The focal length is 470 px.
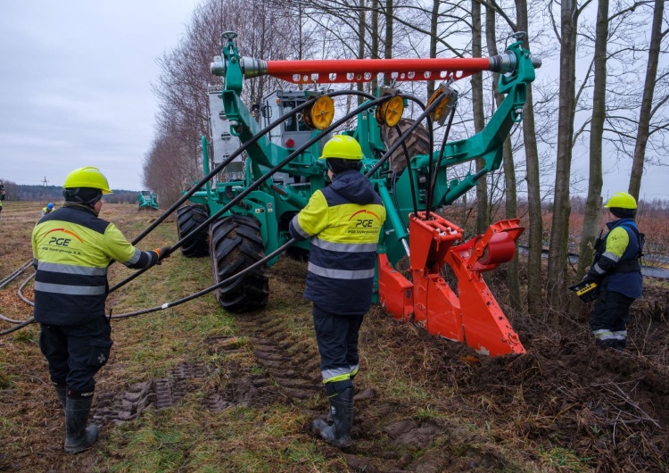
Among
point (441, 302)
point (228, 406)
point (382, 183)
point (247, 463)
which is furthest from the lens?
point (382, 183)

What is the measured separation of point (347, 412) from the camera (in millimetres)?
3082

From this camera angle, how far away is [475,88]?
8.17 metres

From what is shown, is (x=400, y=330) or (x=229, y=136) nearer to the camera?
(x=400, y=330)

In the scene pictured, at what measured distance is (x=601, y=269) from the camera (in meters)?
5.02

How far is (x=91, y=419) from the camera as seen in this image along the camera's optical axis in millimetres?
3484

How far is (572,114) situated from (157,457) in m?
8.34

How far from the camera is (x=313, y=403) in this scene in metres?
3.69

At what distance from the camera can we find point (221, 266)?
5.66 metres

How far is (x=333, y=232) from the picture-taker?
10.4 feet

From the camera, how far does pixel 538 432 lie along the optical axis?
3012mm

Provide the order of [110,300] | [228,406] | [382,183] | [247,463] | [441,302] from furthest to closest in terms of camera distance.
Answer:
[110,300] → [382,183] → [441,302] → [228,406] → [247,463]

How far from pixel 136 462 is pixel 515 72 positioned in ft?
14.4

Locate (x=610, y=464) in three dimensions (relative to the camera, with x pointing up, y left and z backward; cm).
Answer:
(-129, -157, -269)

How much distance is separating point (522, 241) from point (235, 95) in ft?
41.3

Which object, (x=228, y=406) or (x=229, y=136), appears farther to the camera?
(x=229, y=136)

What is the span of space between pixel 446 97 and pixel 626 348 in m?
4.08

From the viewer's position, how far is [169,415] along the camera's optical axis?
3473mm

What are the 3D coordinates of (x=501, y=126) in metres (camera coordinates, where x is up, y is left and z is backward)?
(1.07, -1.62, -4.60)

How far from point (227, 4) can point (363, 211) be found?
18.5 metres

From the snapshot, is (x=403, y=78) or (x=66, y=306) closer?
(x=66, y=306)

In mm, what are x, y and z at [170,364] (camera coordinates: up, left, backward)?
(-1191, 1523, -4414)

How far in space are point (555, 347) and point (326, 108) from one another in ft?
9.05
